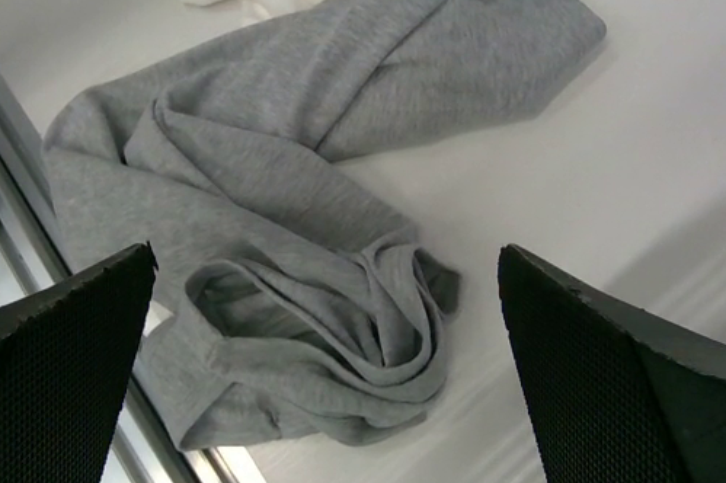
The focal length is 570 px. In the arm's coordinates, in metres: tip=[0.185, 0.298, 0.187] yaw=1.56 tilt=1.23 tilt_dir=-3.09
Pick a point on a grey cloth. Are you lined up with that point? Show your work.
Grey cloth: pixel (304, 296)
Going straight down, the gripper lands at: (370, 315)
Gap right in the picture ≈ -0.031 m
Gap up in the picture ≈ 0.009 m
Picture right, in the arm's axes = (cos(yaw), sin(yaw)) = (cos(1.56), sin(1.56)) = (0.011, 1.000)
Picture up, in the arm's axes = (-sin(yaw), cos(yaw)) = (-1.000, 0.011)
Move = gap right × picture right + gap up × picture up = -0.031 × (0.011, 1.000) + 0.009 × (-1.000, 0.011) = (-0.009, -0.031) m
Target = tip + move = (0.185, 0.298) + (-0.009, -0.031) = (0.176, 0.267) m
Length of the move = √((-0.009)² + (-0.031)²) = 0.032 m
Lined up (within 0.02 m)? 0.032 ≥ 0.02, so no
